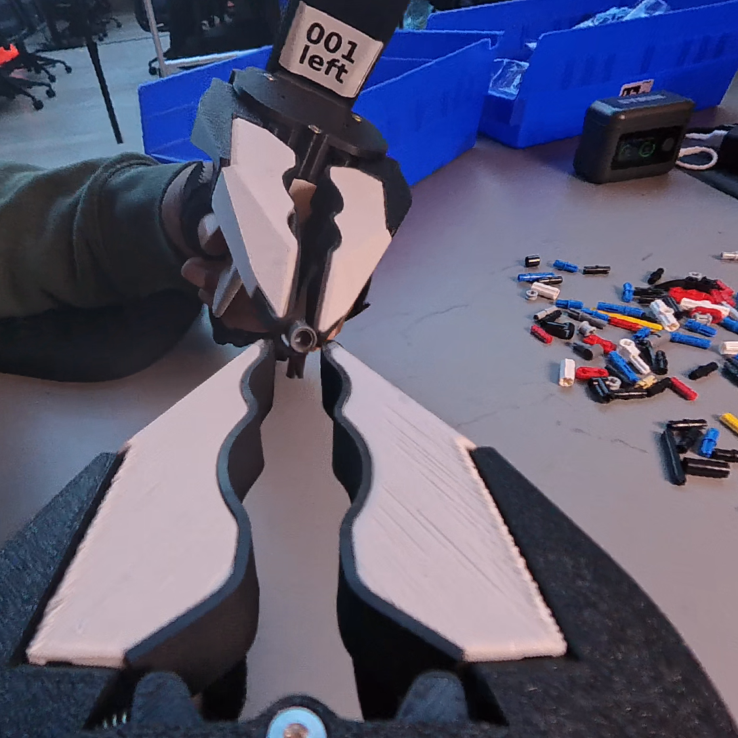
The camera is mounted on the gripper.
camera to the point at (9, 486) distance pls 24.0 cm
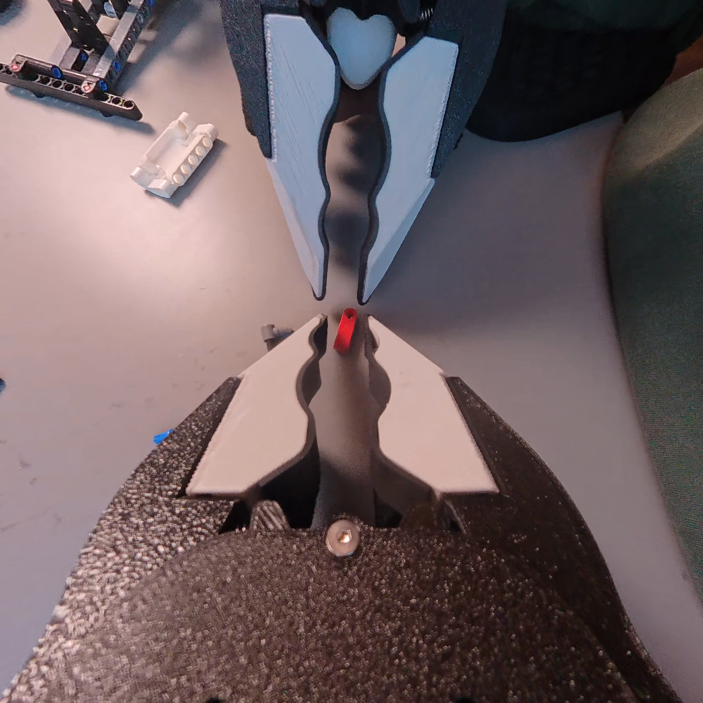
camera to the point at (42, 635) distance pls 12.3 cm
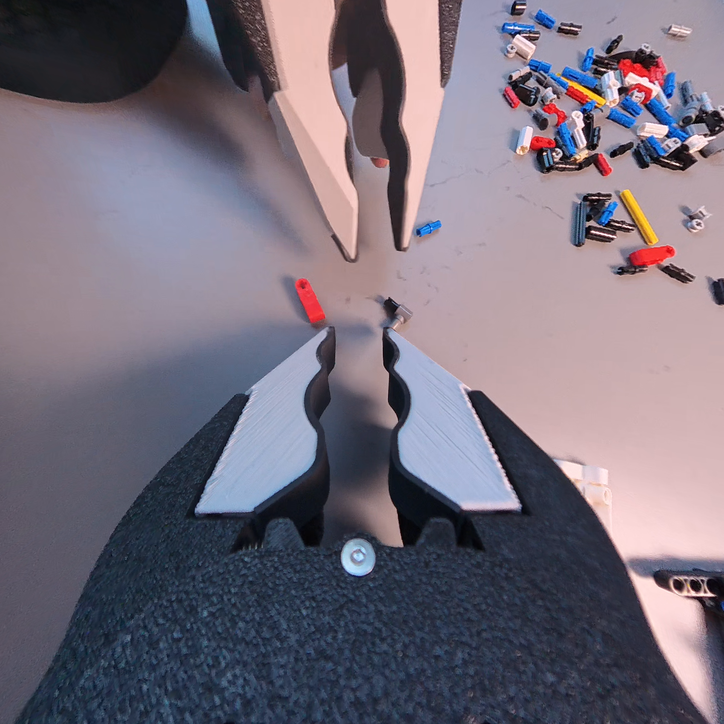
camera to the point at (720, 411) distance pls 16.8 cm
